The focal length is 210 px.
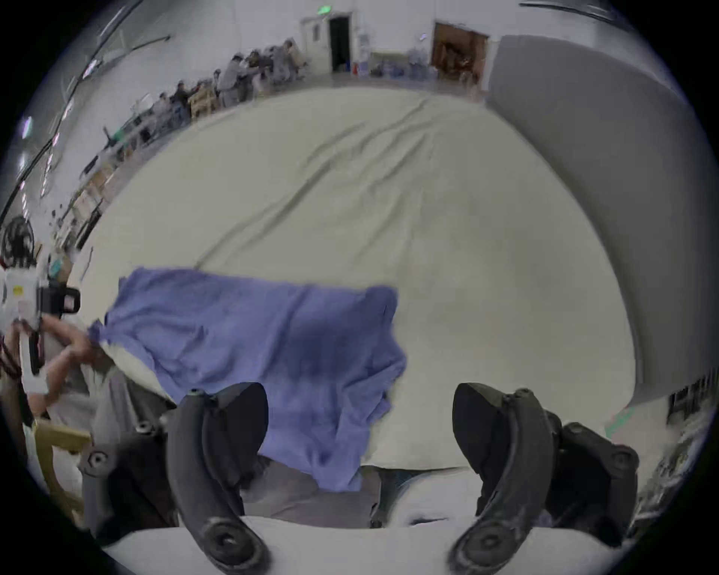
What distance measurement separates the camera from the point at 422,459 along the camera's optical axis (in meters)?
0.168

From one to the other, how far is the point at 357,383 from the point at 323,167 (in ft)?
1.264

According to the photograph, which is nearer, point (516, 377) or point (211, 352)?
point (516, 377)

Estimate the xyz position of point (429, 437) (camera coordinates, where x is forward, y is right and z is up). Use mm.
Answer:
(178, 73, -156)

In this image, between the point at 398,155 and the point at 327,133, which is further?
the point at 327,133

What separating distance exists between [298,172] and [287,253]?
20.7 cm

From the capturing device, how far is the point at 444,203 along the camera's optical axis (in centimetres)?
32.0

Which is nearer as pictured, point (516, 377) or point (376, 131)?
point (516, 377)

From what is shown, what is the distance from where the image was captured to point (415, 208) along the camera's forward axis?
1.023ft

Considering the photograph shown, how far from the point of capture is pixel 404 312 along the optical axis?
23.6 cm

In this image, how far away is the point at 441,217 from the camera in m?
0.303

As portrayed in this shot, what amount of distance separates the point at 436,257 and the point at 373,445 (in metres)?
0.237

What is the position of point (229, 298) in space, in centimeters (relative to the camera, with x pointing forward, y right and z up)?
(24.9, -17.2, -1.5)

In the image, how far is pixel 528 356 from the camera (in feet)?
0.651

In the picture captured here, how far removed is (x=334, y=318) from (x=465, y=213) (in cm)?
26.6

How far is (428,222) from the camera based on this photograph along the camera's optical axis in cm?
29.7

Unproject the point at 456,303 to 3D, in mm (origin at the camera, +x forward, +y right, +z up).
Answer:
(237, 116, -19)

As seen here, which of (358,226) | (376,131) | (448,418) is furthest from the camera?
(376,131)

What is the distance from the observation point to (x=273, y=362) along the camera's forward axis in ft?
0.713

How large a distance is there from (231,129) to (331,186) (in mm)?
713

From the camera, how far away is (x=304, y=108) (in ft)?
2.050

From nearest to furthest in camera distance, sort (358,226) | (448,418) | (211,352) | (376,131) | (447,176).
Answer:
(448,418) < (211,352) < (358,226) < (447,176) < (376,131)

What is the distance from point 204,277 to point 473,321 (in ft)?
1.211
